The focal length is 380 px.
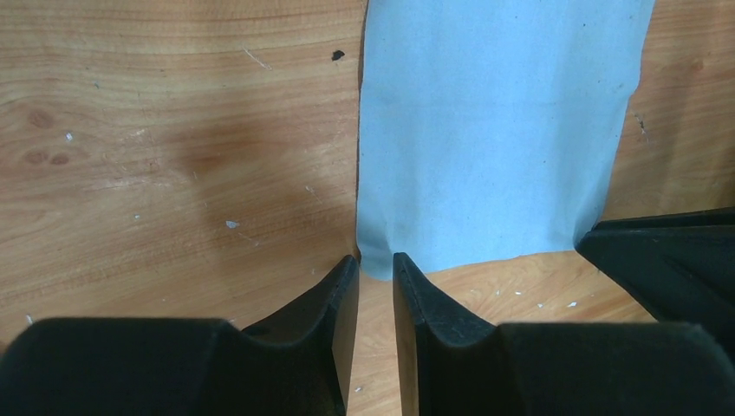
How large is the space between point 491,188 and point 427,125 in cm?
4.4

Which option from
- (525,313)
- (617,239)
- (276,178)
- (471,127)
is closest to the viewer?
(276,178)

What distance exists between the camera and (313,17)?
118 mm

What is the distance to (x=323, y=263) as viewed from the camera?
0.148 metres

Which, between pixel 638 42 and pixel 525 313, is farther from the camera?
pixel 525 313

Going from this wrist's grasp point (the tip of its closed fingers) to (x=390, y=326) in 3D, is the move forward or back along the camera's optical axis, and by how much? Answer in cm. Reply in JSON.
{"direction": "forward", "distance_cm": 2.3}

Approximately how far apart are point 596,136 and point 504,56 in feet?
0.229

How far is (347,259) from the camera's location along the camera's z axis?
0.133m

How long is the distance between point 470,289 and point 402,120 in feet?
0.300

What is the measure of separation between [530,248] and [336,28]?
13.8 cm

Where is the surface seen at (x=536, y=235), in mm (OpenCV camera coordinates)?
(81, 12, 187)

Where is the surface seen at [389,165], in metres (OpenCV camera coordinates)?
(0.006, -0.018, 0.145)

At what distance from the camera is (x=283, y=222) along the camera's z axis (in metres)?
0.137

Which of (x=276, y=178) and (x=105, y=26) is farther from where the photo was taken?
(x=276, y=178)

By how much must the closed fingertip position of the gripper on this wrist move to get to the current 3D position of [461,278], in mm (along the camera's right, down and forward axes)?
(42, 13, 29)

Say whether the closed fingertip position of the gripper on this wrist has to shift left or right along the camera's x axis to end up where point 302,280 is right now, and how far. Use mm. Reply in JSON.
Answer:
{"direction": "left", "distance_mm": 27}

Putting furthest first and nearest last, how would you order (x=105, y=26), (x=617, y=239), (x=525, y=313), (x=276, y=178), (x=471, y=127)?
1. (x=525, y=313)
2. (x=617, y=239)
3. (x=471, y=127)
4. (x=276, y=178)
5. (x=105, y=26)

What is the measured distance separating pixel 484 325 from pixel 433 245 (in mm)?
87

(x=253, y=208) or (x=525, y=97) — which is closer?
(x=253, y=208)

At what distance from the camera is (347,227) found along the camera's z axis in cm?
14.7

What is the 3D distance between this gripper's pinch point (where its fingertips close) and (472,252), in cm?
5.4

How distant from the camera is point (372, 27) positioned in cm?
12.5

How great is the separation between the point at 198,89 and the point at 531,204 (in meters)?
0.149

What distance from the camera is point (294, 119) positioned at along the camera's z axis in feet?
0.414

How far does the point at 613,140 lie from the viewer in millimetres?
184

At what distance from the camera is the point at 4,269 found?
110 millimetres

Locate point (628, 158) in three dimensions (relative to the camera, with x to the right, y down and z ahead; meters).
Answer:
(0.133, -0.028, 0.193)
